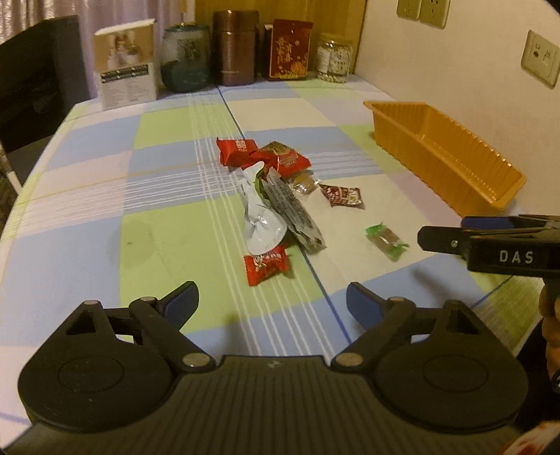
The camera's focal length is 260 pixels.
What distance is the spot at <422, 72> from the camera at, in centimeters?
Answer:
49.9 centimeters
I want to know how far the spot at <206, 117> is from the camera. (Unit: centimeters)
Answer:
44.3 centimeters
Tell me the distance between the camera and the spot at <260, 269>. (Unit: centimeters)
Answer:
22.0 centimeters
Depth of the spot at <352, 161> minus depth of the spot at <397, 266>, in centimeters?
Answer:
12.6 centimeters
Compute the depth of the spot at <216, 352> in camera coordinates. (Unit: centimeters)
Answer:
17.7 centimeters
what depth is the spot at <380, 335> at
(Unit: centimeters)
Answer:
7.0 centimeters
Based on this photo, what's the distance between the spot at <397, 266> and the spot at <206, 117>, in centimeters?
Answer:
39.6 centimeters
